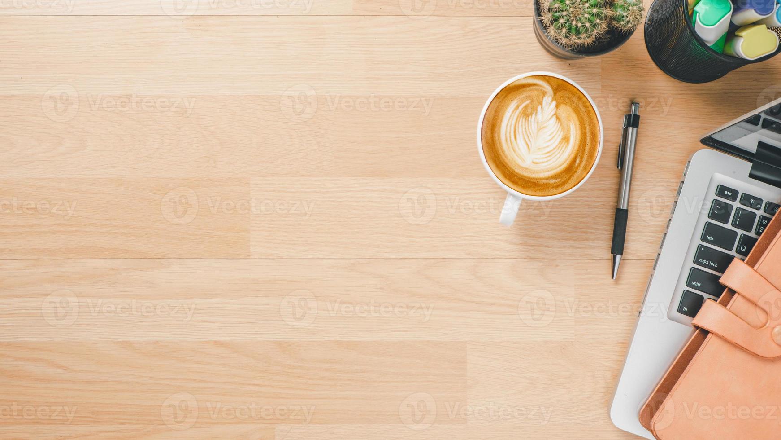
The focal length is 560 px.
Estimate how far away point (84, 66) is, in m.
0.475
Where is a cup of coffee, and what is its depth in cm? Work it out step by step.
Position in the image: (538, 138)
Edge pixels: (511, 223), (558, 75)
Span in the image = √((558 - 511)² + (223 - 75)²) = 155 px
True span ≈ 11.7 cm
Depth = focal length · true span / span in the image = 560 · 11.7 / 155 = 42.3 cm
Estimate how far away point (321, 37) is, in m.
0.472
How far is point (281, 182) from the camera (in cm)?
47.0
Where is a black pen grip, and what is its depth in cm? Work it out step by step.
Position in the image: (619, 231)
Edge pixels: (616, 254), (622, 209)
Span in the image = √((622 - 616)² + (254 - 209)²) = 45 px
True span ≈ 3.7 cm
Depth = focal length · true span / span in the image = 560 · 3.7 / 45 = 46.0 cm
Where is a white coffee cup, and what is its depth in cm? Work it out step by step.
Position in the image: (513, 194)
Edge pixels: (504, 223), (560, 75)
Span in the image = √((560 - 504)² + (223 - 75)²) = 158 px
True span ≈ 11.7 cm
Depth = focal length · true span / span in the image = 560 · 11.7 / 158 = 41.5 cm
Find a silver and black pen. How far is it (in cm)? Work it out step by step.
Position in the image: (624, 183)
Edge pixels: (614, 277), (633, 102)
Span in the image = √((633 - 614)² + (277 - 102)²) = 176 px
True span ≈ 14.5 cm
Depth = focal length · true span / span in the image = 560 · 14.5 / 176 = 46.1 cm
